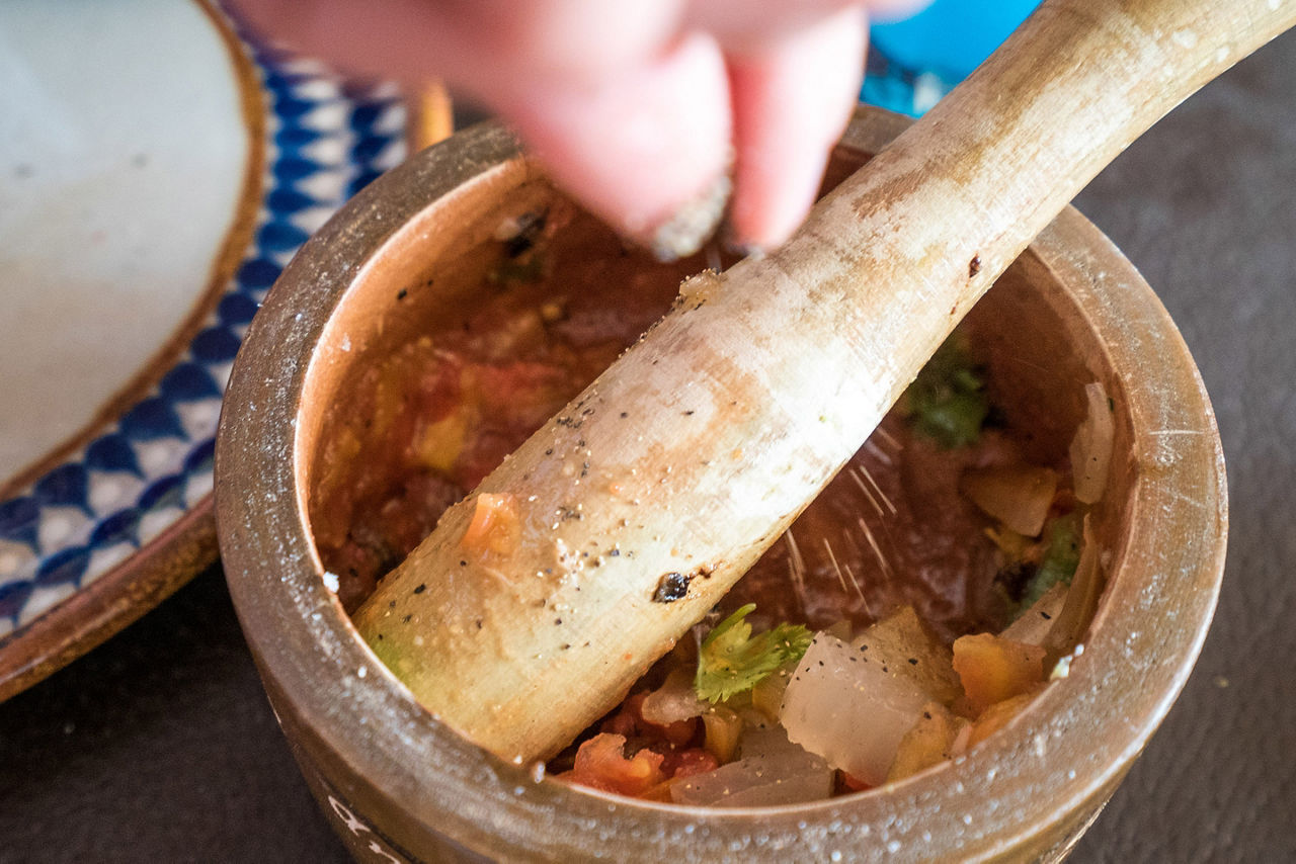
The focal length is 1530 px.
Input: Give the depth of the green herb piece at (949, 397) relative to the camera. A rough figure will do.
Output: approximately 9 inches
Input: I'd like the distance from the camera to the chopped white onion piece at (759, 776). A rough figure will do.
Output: approximately 7 inches
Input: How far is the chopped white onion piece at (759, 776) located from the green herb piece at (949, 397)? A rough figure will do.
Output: approximately 3 inches
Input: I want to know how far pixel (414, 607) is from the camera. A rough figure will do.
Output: approximately 8 inches
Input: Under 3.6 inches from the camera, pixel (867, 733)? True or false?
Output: false
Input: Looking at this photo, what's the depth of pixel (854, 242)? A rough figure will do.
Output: approximately 8 inches
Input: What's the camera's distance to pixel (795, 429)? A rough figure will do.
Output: approximately 8 inches
